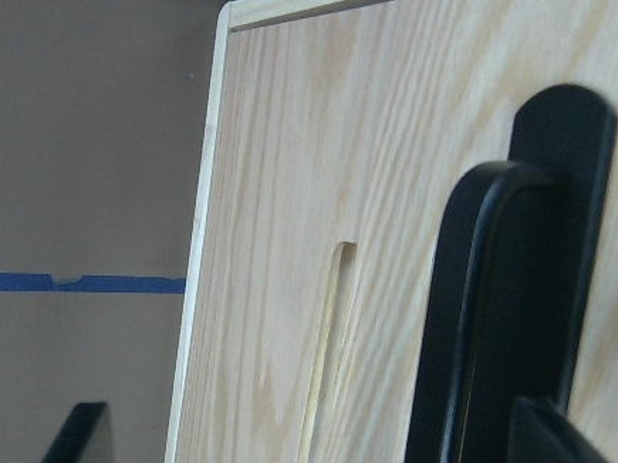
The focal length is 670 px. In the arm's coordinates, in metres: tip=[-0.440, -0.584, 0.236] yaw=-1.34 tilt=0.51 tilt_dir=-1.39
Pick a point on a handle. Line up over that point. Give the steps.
Handle: pixel (463, 391)
Where the gripper would land: (83, 250)
Gap right in the picture ≈ 0.029 m
Gap up in the picture ≈ 0.007 m, after correcting for the viewing angle (in raw pixels, the point is below the landing spot)
Picture right, in the arm's axes = (cos(yaw), sin(yaw)) = (cos(-1.34), sin(-1.34)) = (0.229, -0.973)
Picture up, in the arm's axes = (-sin(yaw), cos(yaw)) = (0.973, 0.229)
Move = gap right · picture right + gap up · picture up = 0.029 · (0.229, -0.973) + 0.007 · (0.973, 0.229) = (0.013, -0.027) m
Target = tip + move = (-0.440, -0.584) + (0.013, -0.027) = (-0.427, -0.611) m
Length of the move = √(0.013² + (-0.027)²) = 0.030 m
Already lined up (within 0.02 m)? 0.030 ≥ 0.02, so no
